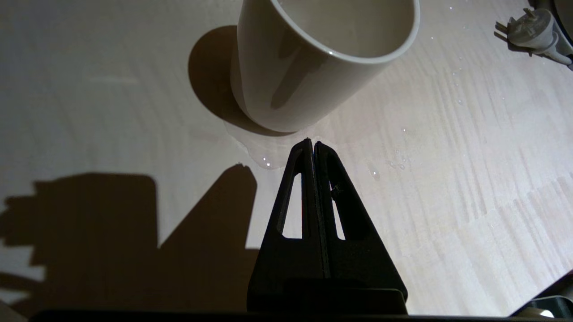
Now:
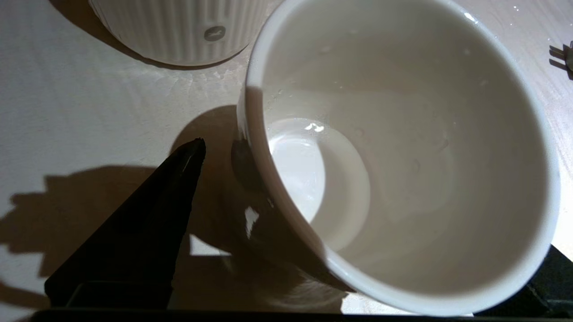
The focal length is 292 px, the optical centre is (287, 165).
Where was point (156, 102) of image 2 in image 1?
[184, 14]
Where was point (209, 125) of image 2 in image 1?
[222, 37]
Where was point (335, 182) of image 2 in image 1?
hidden
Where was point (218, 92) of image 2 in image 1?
[231, 15]
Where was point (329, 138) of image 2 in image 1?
hidden
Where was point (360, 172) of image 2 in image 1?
hidden
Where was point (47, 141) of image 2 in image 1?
[105, 27]
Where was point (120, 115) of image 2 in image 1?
[158, 18]
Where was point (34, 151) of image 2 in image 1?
[96, 32]
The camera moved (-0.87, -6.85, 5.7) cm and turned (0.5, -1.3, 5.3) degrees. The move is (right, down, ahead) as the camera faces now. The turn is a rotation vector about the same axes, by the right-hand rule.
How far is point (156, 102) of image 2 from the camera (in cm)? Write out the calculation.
Match in image 1: (184, 14)
Lens distortion: small
Corrected for the turn = (184, 14) rotated by (-0.5, 1.3, -5.3) degrees = (179, 28)
Shift in y = 28 - 102 = -74 px
Pixels from centre = 28 - 165 = -137 px
Depth = (focal length * move down - pixels from centre * move ahead) / shift = (292 * (-6.85) - (-137) * 5.7) / (-74) = (-2000.2 - (-780.9)) / (-74) = -1219.3 / (-74) = 16.5 cm
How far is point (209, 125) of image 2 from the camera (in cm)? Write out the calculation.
Match in image 1: (222, 37)
Lens distortion: small
Corrected for the turn = (222, 37) rotated by (-0.5, 1.3, -5.3) degrees = (218, 47)
Shift in y = 47 - 125 = -78 px
Pixels from centre = 47 - 165 = -118 px
Depth = (focal length * move down - pixels from centre * move ahead) / shift = (292 * (-6.85) - (-118) * 5.7) / (-78) = (-2000.2 - (-672.6)) / (-78) = -1327.6 / (-78) = 17.0 cm
